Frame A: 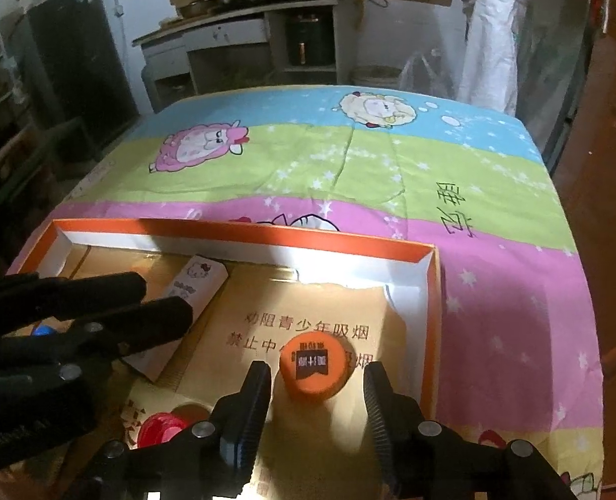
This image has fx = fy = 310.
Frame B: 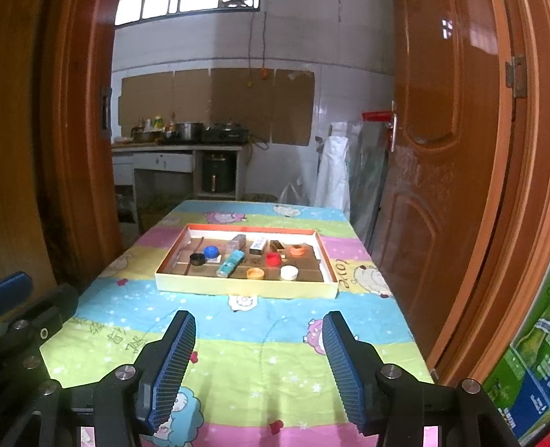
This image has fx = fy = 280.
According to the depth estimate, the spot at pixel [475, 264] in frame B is 55.5cm from the camera.
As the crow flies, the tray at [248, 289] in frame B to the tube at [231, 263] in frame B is 9.0cm.
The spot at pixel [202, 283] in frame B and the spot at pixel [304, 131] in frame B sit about 212.8cm from each other.
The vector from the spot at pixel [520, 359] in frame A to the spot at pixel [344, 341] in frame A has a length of 9.5cm.
